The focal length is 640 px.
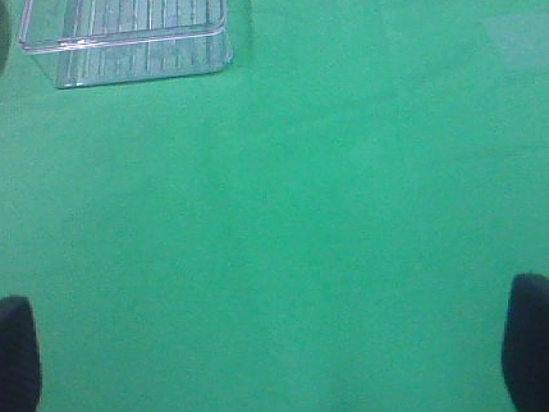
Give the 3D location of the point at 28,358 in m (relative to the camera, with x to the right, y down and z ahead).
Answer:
(-0.044, 0.027, 0.117)

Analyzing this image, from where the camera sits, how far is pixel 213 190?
1.260 ft

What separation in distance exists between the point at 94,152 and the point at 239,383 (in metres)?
0.174

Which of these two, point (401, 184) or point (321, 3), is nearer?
point (401, 184)

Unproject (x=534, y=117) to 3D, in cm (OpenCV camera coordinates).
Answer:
(15.9, -5.5, 39.5)

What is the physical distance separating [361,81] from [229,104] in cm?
8.8

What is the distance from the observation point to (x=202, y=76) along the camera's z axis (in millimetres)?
429

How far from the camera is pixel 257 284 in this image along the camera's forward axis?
1.158 feet

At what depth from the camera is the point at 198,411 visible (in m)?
0.323

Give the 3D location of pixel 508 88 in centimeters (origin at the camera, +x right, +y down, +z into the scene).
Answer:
(14.8, -7.4, 40.7)

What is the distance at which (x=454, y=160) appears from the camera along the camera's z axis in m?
0.384

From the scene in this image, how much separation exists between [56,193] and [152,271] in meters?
0.085

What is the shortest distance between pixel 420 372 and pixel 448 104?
17.0 cm

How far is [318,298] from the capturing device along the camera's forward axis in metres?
0.347

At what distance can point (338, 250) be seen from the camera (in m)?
0.359

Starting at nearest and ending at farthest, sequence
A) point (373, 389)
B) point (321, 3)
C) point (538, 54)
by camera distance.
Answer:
point (373, 389) → point (538, 54) → point (321, 3)

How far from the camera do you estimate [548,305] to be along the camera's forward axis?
4.15 inches

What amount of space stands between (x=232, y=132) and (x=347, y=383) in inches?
6.62

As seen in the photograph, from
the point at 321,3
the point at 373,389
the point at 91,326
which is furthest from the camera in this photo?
the point at 321,3

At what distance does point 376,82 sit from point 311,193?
0.095 meters

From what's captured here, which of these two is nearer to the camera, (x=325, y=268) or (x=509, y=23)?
(x=325, y=268)

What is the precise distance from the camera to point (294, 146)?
1.298ft
